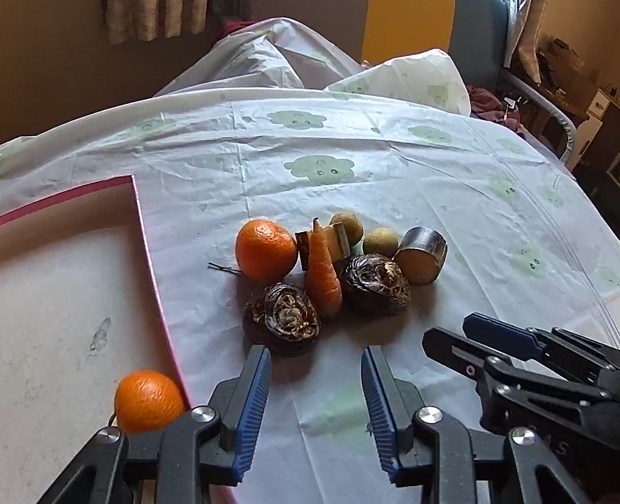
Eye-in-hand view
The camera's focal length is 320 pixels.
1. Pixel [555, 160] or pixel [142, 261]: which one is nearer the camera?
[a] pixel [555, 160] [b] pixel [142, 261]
[b]
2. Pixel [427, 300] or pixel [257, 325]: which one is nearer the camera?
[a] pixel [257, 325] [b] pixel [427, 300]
[a]
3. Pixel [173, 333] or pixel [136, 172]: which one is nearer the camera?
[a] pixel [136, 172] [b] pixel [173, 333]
[b]
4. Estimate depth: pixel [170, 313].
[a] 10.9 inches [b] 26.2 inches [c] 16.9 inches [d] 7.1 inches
[d]
